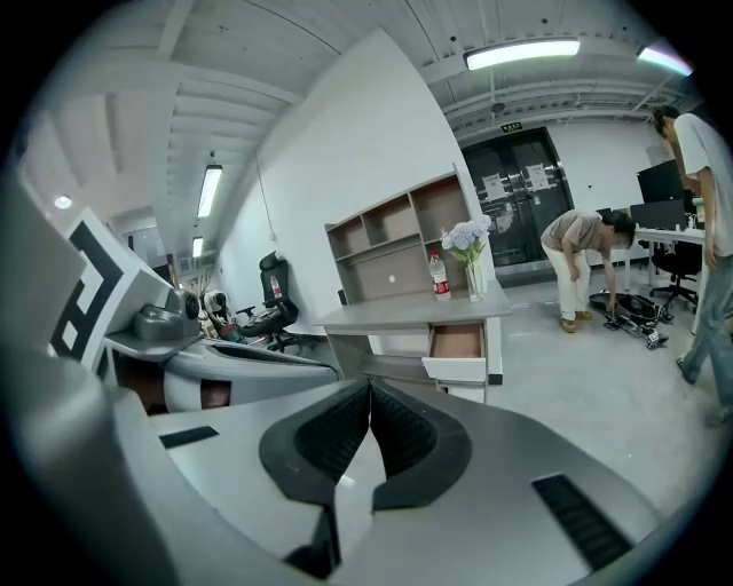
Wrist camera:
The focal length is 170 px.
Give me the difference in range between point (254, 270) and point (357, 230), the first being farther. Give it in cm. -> 122 cm
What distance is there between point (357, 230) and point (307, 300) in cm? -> 97 cm
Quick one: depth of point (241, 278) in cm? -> 289 cm
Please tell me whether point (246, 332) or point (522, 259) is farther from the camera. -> point (522, 259)
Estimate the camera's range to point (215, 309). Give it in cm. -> 248 cm
